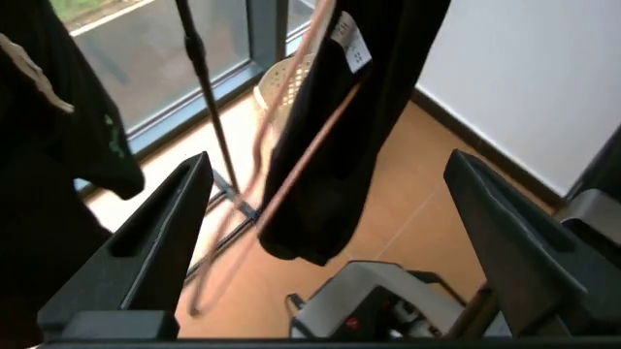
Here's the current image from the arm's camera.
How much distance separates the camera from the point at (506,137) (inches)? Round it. Around 53 inches.
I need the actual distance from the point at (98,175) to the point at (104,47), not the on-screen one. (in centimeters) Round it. Approximately 74 centimeters.
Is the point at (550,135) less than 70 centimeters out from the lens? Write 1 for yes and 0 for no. 0
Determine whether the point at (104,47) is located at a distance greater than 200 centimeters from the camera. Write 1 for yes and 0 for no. 0
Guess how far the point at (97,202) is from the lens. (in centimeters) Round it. 126 centimeters, roughly.
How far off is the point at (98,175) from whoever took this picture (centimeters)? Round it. Approximately 55 centimeters.
